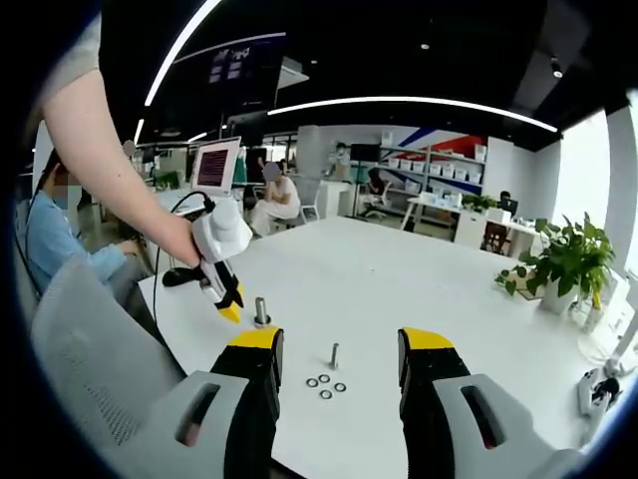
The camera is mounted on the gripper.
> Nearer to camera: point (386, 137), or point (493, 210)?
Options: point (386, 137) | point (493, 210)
point (493, 210)
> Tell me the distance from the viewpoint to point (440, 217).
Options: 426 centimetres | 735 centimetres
426 centimetres
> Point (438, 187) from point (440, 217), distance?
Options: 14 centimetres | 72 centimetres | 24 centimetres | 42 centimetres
72 centimetres
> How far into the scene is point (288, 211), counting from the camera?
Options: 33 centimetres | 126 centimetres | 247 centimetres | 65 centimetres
247 centimetres
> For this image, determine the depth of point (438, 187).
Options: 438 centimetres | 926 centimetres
438 centimetres
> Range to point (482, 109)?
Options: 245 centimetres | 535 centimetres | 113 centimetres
245 centimetres
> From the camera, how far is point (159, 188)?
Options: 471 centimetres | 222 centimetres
222 centimetres
